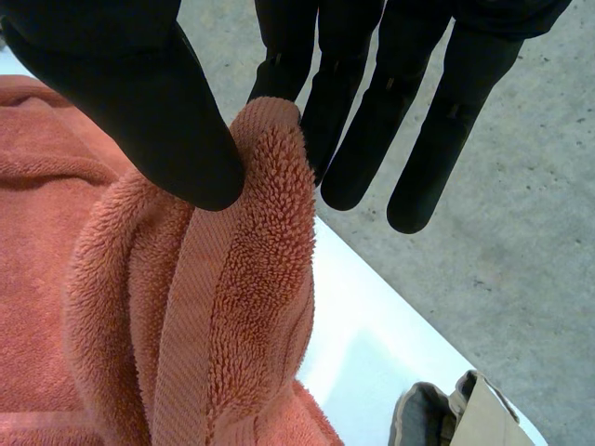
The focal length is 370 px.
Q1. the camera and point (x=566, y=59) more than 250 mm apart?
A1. yes

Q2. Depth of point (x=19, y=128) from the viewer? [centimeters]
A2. about 34.2 cm

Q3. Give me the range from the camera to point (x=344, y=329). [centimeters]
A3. about 44.3 cm

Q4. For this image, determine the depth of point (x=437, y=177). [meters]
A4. about 0.120 m

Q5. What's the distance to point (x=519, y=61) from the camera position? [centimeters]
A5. about 51.7 cm

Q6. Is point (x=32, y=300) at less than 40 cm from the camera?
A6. yes

